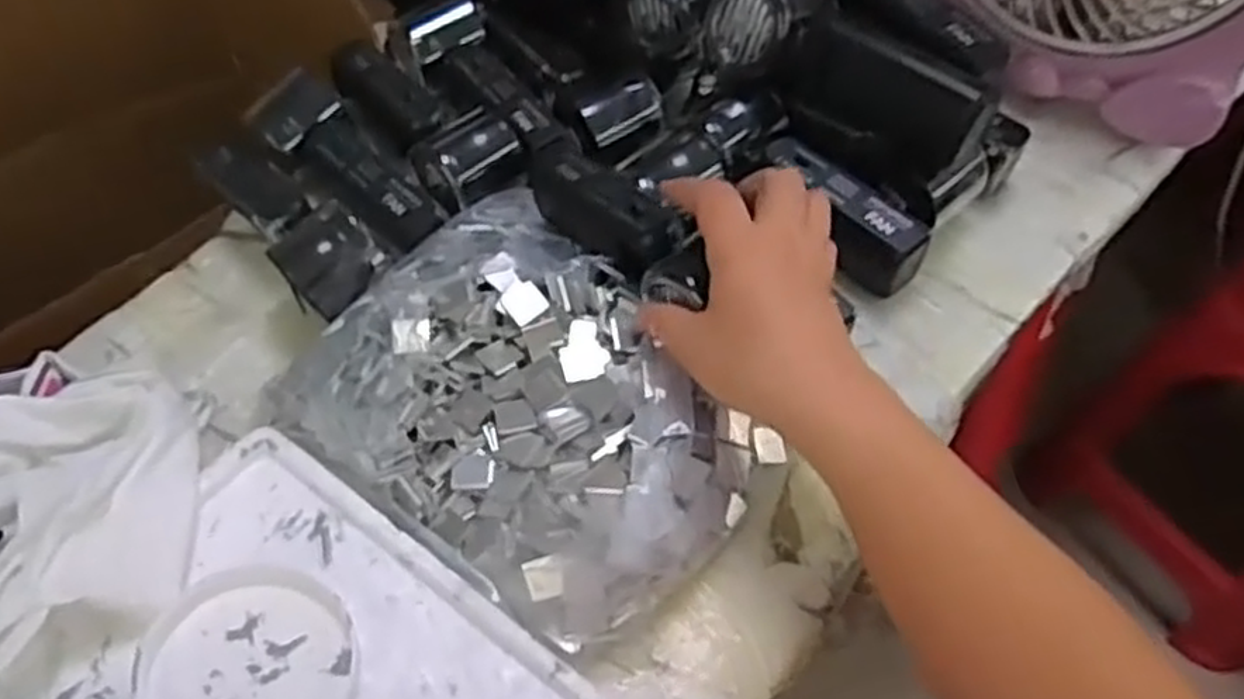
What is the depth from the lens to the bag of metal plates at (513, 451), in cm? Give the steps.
Opposite edges: (372, 285), (689, 582)
Actual size parallel to the image plane ~ 22.8 cm
Size in pixels = sqrt((689 - 372)**2 + (582 - 285)**2) = 434 px
Focal length ~ 970 px
Distance from the camera = focal length * actual size / size in pixels = 970 * 22.8 / 434 = 51.0 cm
